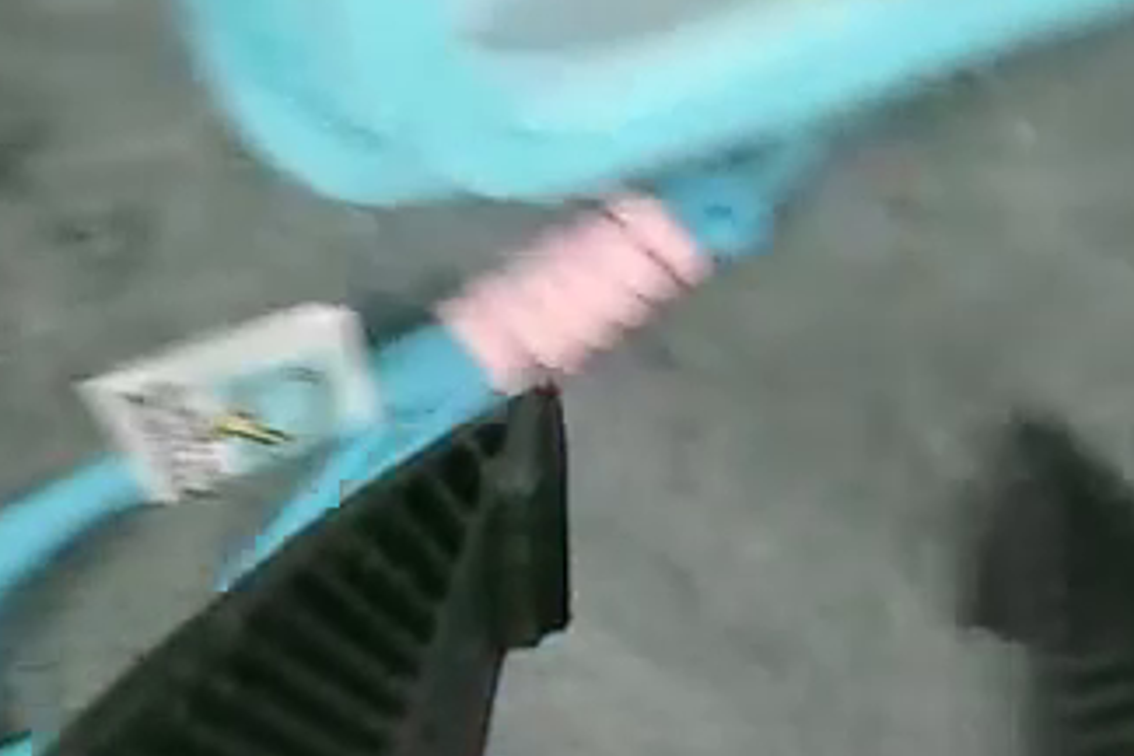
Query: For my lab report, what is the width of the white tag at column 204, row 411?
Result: 1.8 cm
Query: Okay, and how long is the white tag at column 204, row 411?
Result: 3.4 cm
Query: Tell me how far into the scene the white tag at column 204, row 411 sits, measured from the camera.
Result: 20.8 cm
